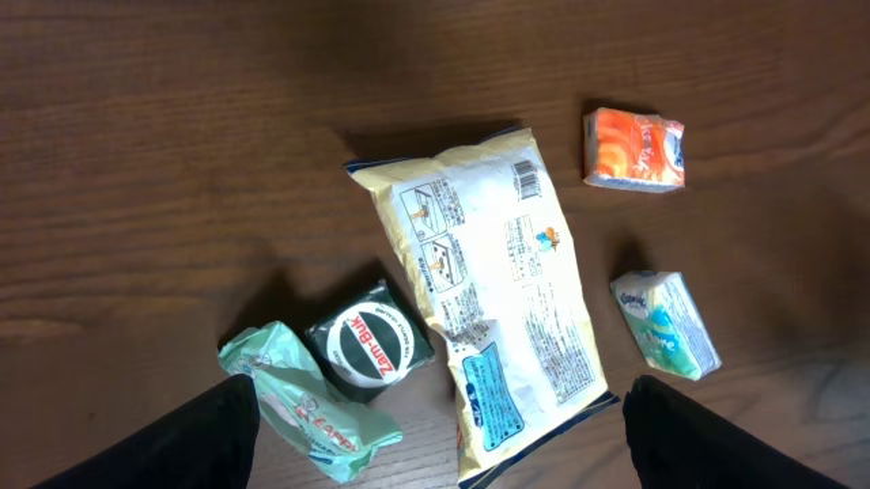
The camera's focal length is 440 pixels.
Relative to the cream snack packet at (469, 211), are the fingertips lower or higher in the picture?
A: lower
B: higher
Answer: A
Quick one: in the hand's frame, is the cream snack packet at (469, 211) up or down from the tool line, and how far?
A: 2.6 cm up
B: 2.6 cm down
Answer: B
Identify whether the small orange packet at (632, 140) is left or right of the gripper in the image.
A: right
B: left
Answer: A
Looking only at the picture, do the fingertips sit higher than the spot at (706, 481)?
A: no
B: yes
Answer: B
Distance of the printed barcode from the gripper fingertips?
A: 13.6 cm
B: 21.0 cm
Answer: B
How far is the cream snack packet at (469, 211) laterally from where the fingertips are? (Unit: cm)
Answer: 1.9 cm to the right
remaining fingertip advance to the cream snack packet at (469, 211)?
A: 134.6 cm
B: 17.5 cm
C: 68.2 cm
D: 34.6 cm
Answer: B
